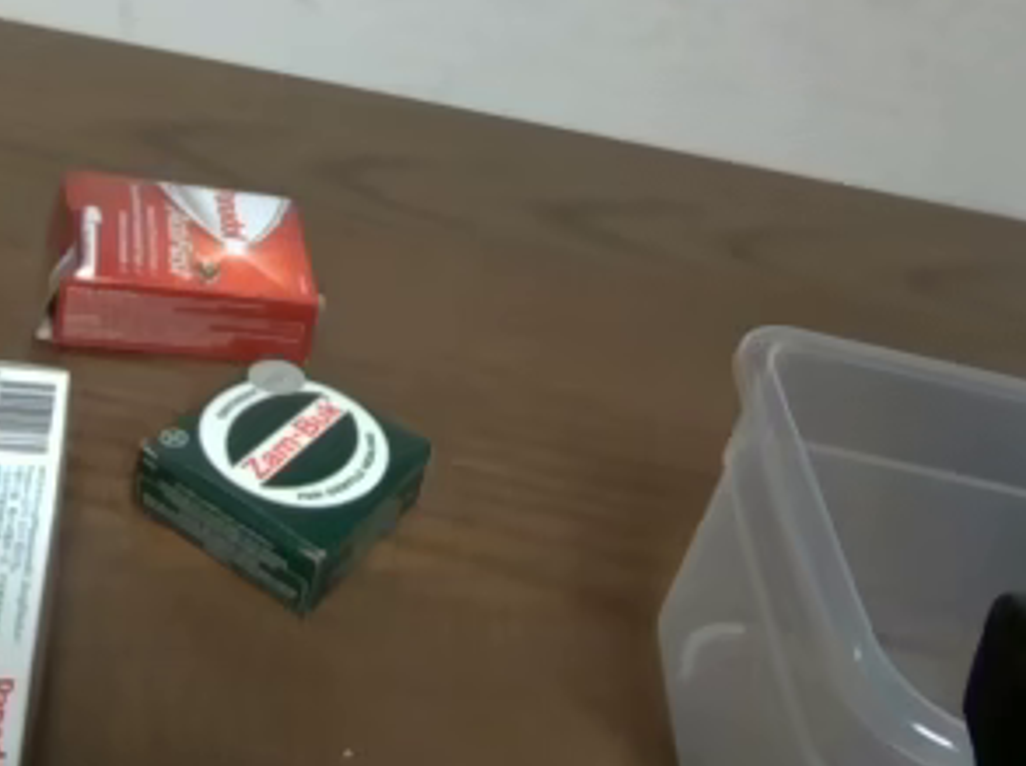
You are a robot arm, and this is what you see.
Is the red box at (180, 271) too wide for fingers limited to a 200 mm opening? nope
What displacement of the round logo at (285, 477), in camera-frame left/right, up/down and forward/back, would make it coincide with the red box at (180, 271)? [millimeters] left by 42 mm; up by 57 mm; forward by 62 mm
